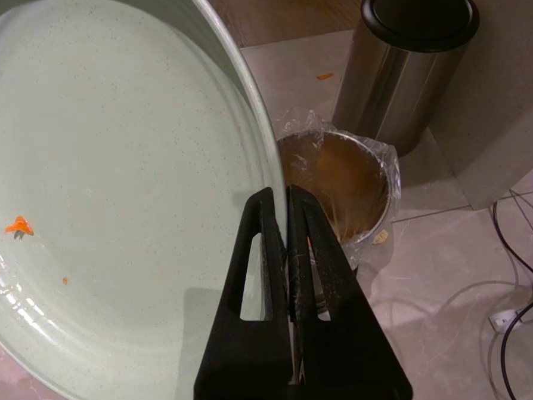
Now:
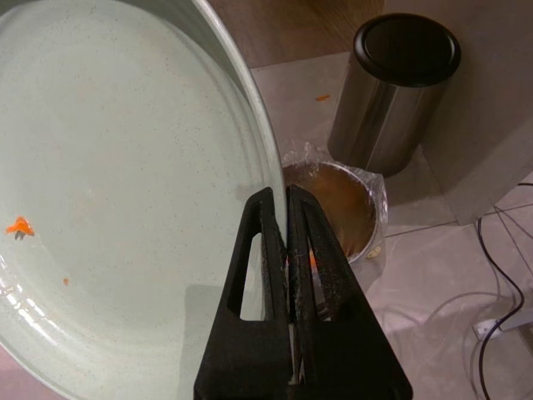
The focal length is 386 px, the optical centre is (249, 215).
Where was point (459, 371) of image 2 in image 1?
[475, 366]
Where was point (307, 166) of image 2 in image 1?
[311, 135]
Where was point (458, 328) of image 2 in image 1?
[473, 320]
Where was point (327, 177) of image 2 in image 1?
[332, 149]
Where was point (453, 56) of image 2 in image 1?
[471, 18]
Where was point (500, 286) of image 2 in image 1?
[518, 275]
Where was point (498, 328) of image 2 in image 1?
[519, 319]
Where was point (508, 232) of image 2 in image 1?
[526, 217]
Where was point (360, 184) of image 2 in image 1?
[370, 155]
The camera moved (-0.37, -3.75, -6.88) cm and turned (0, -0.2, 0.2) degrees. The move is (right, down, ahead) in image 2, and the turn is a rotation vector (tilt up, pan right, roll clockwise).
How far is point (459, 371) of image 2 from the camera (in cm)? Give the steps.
Same point in image 1: (475, 366)
Lens distortion: small
Corrected for the turn = (475, 366) rotated by (0, 0.2, -0.2) degrees = (477, 366)
Disparity in x = 477 - 459 = 18 px
Pixels from centre = 477 - 249 = 228 px
Depth = (focal length × move right - pixels from centre × move ahead) / disparity = (386 × (-0.37) - 228 × (-6.88)) / 18 = (-142.82 - (-1568.64)) / 18 = 1425.82 / 18 = 79.2 cm
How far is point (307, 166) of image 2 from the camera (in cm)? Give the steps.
Same point in image 1: (311, 135)
Lens distortion: small
Corrected for the turn = (311, 135) rotated by (0, 0.2, -0.2) degrees = (312, 135)
Disparity in y = 135 - 166 = -31 px
Pixels from centre = 135 - 215 = -80 px
Depth = (focal length × move down - pixels from centre × move ahead) / disparity = (386 × (-3.75) - (-80) × (-6.88)) / (-31) = (-1447.5 - 550.4) / (-31) = -1997.9 / (-31) = 64.4 cm
